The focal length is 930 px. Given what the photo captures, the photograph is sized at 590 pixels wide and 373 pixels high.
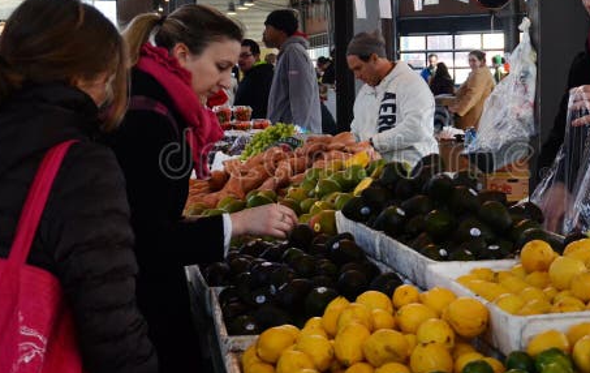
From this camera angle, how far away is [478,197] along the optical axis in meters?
2.92

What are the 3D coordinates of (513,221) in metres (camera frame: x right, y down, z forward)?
(0.67, 0.11, 2.82)

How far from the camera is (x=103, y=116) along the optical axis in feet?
6.64

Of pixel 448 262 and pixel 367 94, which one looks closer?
pixel 448 262

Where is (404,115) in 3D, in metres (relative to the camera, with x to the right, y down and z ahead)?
(0.70, -0.46, 5.91)

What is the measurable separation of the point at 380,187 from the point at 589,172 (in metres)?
0.77

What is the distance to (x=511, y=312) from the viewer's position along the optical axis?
2101 mm

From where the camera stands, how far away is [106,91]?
2.00 m

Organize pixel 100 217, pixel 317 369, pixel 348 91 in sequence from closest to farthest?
pixel 100 217, pixel 317 369, pixel 348 91

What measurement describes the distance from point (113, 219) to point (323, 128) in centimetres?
882

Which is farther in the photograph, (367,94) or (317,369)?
(367,94)

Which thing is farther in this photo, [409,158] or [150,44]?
[409,158]

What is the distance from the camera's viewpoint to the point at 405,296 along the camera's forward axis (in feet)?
7.80

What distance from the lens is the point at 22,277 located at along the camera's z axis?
1762 mm

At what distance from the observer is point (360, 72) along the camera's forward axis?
6105 millimetres

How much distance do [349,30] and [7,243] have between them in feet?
22.1

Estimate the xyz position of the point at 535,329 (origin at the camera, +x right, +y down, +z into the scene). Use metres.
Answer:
(0.52, 0.31, 1.99)

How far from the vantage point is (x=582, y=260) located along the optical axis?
2347mm

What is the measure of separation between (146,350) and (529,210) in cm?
146

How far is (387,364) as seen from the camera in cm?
209

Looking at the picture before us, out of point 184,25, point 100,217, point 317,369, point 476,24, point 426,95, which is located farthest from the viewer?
point 476,24

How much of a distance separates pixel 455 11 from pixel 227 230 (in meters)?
24.7

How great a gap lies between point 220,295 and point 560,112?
1.34 m
